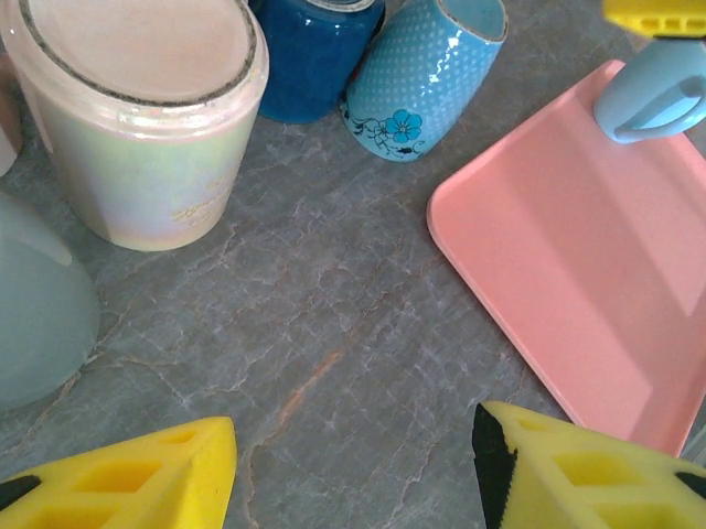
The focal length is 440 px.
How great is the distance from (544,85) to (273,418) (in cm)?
40.5

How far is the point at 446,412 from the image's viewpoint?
0.273 metres

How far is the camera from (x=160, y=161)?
0.149 m

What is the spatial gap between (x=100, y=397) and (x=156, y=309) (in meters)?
0.049

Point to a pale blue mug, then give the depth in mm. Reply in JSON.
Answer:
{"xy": [651, 94], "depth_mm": 386}

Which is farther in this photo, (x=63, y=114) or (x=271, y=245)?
(x=271, y=245)

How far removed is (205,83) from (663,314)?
422mm

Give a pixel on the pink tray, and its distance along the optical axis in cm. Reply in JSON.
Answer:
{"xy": [574, 254], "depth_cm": 36.5}

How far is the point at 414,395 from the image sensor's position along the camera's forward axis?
26.8 cm

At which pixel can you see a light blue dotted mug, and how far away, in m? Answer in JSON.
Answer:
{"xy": [425, 77], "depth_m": 0.260}

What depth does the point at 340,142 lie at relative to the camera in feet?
1.010

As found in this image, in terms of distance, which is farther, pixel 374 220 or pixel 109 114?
pixel 374 220

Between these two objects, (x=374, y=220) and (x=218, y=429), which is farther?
(x=374, y=220)

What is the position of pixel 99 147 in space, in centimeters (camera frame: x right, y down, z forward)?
(-8.0, -3.8, 14.0)

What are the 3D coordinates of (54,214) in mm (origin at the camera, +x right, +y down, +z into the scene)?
(-151, -26, 222)

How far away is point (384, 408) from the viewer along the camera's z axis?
0.258 meters

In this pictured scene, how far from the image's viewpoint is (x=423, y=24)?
243mm

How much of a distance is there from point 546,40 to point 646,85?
0.399ft

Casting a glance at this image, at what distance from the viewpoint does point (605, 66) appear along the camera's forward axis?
1.529 feet

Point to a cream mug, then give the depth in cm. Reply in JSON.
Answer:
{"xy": [143, 121], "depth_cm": 13.5}

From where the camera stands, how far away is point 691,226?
449mm
